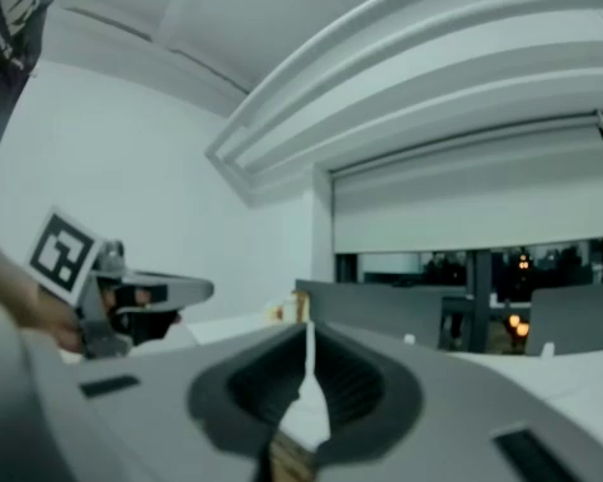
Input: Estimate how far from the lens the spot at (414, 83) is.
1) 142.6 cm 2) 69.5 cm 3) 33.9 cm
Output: 2) 69.5 cm
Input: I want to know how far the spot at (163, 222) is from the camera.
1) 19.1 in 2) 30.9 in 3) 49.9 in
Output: 3) 49.9 in
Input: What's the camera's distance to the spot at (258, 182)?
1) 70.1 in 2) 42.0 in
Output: 1) 70.1 in
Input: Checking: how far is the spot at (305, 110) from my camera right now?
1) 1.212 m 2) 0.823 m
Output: 1) 1.212 m
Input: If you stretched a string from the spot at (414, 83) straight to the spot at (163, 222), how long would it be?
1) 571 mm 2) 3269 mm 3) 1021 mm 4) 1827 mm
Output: 4) 1827 mm
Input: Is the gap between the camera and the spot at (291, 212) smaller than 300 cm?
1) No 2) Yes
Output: 2) Yes
